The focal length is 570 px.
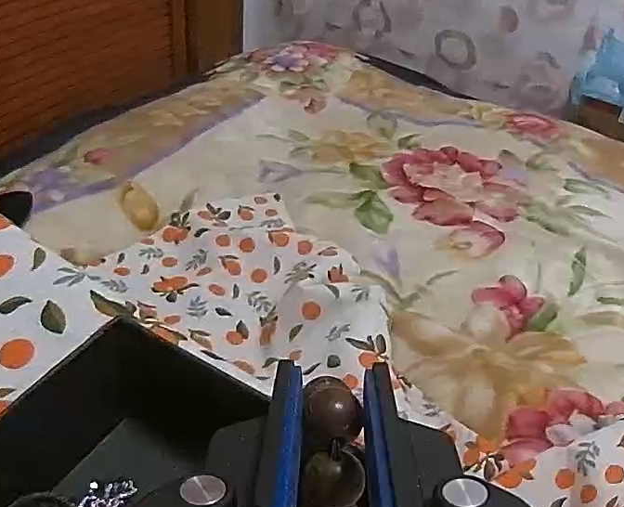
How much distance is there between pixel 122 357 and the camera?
0.22 metres

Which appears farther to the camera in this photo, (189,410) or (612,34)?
(612,34)

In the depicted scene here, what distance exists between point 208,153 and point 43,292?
2.257 feet

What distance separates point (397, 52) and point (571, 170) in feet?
3.73

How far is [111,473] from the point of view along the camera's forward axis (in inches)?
8.63

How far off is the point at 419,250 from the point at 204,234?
0.998ft

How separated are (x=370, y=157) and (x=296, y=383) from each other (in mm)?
969

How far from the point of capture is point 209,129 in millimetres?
1016

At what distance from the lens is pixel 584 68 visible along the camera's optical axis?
168.8 cm

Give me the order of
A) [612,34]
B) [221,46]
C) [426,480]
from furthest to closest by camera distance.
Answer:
[221,46] > [612,34] > [426,480]

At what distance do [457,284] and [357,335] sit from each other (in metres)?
0.24

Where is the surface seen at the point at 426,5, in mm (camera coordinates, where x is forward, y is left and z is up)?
(1850, -398, 872)

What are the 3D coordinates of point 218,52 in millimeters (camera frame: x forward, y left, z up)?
(2030, 353, 748)

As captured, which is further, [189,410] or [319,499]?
[189,410]

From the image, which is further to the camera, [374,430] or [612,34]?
[612,34]

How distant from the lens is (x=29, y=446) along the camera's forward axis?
192mm

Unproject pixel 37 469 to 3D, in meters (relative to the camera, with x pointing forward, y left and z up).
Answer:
(0.198, 0.110, -0.086)

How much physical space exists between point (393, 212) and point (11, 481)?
76.7 cm

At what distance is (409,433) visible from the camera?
9.6 cm

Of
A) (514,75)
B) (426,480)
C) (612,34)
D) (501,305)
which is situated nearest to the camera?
(426,480)

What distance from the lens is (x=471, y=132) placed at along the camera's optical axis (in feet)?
3.75

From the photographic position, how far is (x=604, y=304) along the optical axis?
2.407 ft

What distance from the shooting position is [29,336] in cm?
28.0
